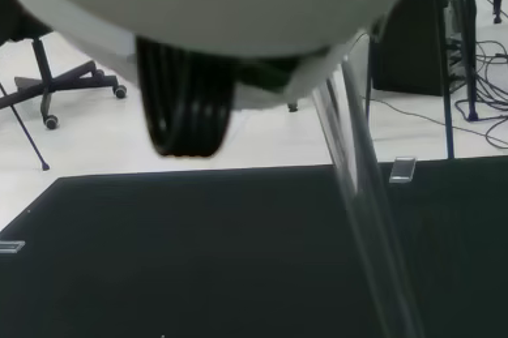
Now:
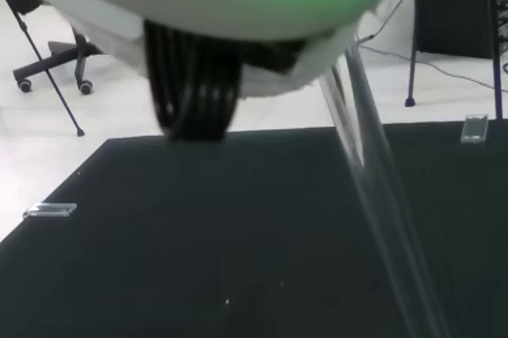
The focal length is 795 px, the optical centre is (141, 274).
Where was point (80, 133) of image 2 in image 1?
[45, 167]
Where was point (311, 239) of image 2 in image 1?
[246, 275]
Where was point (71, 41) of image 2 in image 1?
[36, 76]
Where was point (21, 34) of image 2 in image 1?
out of view
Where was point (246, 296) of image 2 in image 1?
[182, 331]
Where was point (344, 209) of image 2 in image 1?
[278, 246]
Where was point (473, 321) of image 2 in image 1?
out of view
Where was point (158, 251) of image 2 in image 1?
[101, 287]
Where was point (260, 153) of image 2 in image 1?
[203, 192]
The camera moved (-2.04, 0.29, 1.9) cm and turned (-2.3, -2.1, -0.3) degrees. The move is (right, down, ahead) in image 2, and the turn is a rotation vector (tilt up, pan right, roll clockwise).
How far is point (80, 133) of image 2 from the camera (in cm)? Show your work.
In image 1: (45, 167)
Lens distortion: small
Without the rotation = (45, 167) rotated by (2.3, 2.1, 0.3) degrees = (75, 134)
Disparity in x = 75 - 80 = -5 px, too small to triangulate
Depth by eye ≈ 294.5 cm
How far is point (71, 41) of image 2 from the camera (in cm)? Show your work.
In image 1: (36, 76)
Lens distortion: small
Without the rotation = (36, 76) rotated by (2.3, 2.1, 0.3) degrees = (66, 42)
Disparity in x = 66 - 71 = -5 px, too small to triangulate
Depth by eye ≈ 390.6 cm
